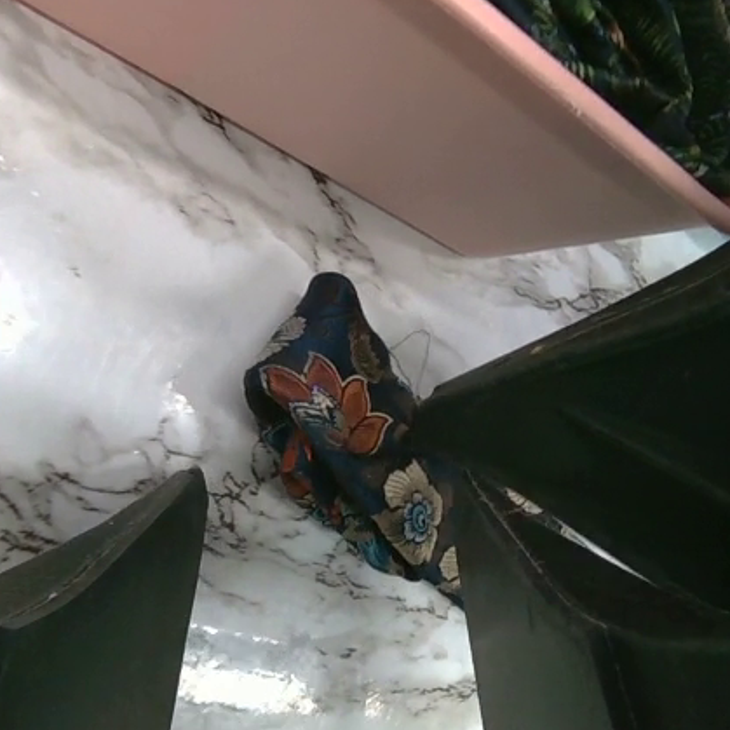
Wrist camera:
Question: I'm about to grab the fabric at (333,408). How wide is it?
(A) 1.5 cm
(B) 3.3 cm
Answer: B

Question: i need the depth for the pink tray
(A) 8.1 cm
(B) 12.3 cm
Answer: B

